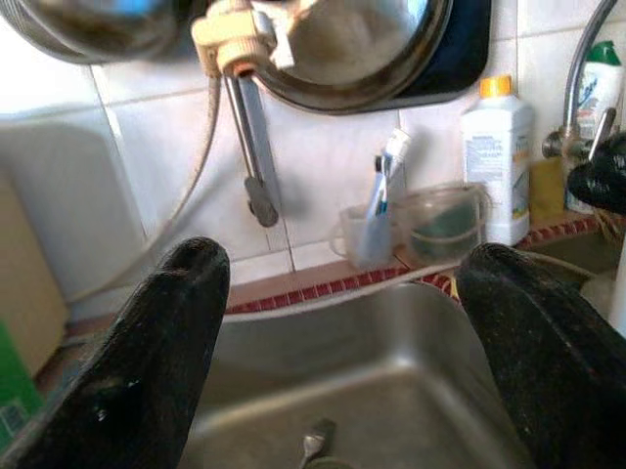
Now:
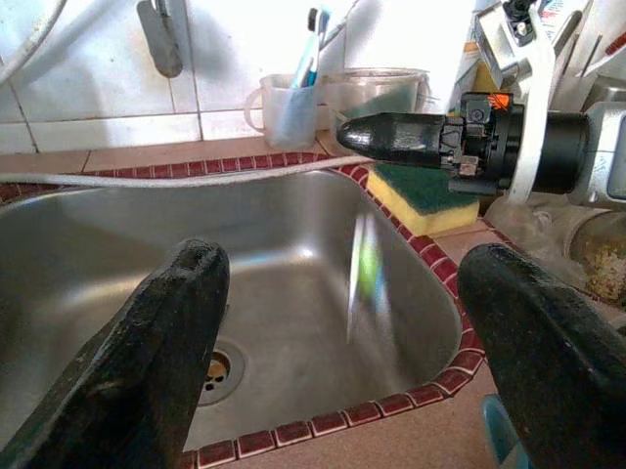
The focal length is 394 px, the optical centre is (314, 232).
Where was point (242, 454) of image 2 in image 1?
out of view
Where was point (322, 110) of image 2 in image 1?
[395, 230]
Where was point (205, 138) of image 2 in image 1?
[297, 268]
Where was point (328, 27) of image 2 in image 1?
[391, 166]
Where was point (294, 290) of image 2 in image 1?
[397, 402]
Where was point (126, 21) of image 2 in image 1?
[234, 190]
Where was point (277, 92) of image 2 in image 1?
[355, 223]
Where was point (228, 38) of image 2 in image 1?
[309, 187]
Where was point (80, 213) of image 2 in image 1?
hidden
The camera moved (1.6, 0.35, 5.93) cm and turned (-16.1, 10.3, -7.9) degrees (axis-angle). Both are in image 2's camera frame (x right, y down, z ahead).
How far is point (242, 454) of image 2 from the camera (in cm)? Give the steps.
Same point in image 1: out of view, so can't triangulate
Depth ≈ 20.0 cm
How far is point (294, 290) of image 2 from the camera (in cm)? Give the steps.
Same point in image 1: (397, 402)
Lens distortion: small
Without the rotation = (397, 402) rotated by (16.1, -10.3, 7.9) degrees = (307, 285)
Parallax in x = 307 − 294 = 13 px
Pixels from centre = 307 − 314 = -7 px
Depth = (focal length × move right − pixels from centre × move ahead) / parallax = (394 × 1.6 − (-7) × 5.93) / 13 = (630.4 − (-41.51)) / 13 = 671.91 / 13 = 51.7 cm
